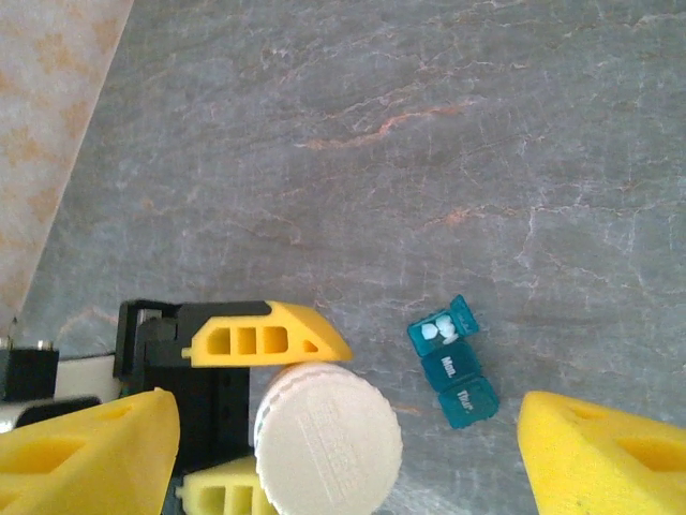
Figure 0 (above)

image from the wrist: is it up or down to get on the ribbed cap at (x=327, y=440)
That's a move down.

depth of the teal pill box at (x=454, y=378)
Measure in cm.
Its depth is about 32.1 centimeters.

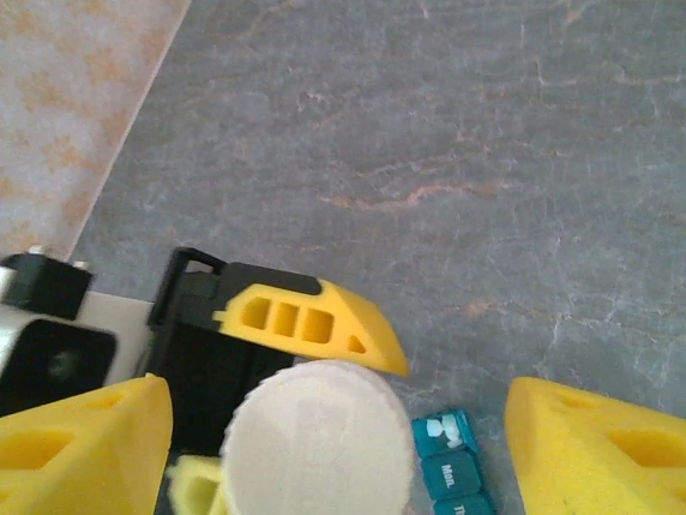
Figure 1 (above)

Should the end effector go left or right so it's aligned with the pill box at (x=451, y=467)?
Looks like right.

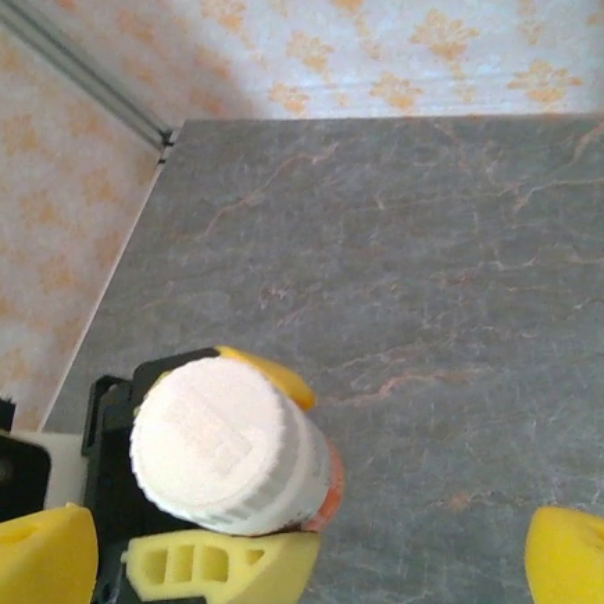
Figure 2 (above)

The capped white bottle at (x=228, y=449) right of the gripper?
No

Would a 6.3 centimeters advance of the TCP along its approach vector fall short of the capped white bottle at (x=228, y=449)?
No

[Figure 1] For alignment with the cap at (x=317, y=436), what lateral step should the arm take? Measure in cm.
0.5 centimeters left to line up with the cap at (x=317, y=436).

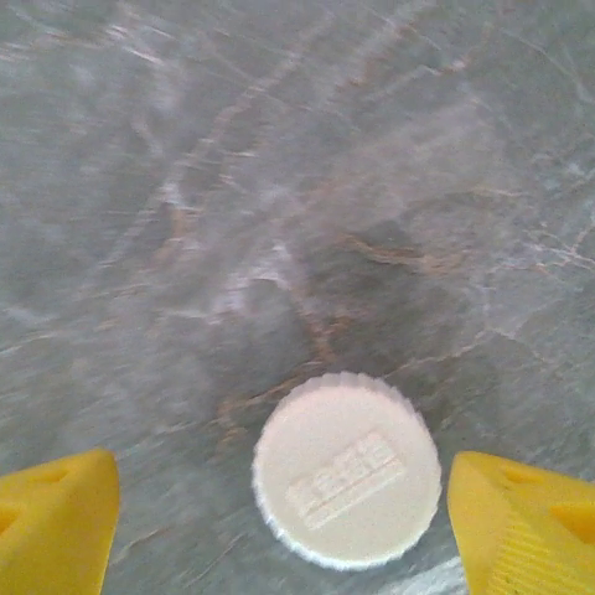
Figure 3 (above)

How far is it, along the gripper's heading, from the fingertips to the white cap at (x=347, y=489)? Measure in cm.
0.8 centimeters or so.

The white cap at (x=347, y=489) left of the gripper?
No

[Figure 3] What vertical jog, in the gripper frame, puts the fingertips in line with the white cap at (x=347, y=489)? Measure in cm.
1.2 centimeters down relative to the gripper axis.

